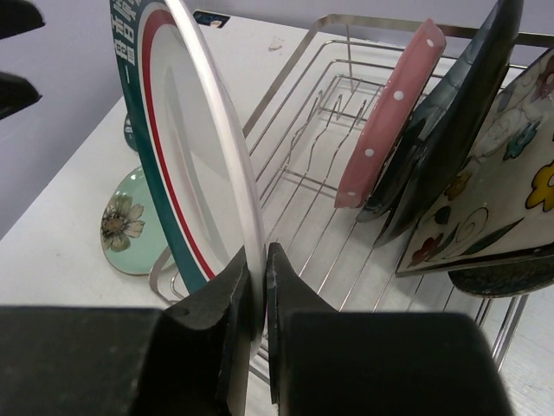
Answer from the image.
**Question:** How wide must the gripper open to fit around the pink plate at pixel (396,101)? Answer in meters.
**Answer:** 0.027 metres

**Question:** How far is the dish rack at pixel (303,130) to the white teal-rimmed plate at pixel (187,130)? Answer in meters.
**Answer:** 0.316 metres

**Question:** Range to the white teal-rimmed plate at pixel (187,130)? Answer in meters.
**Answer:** 0.210 metres

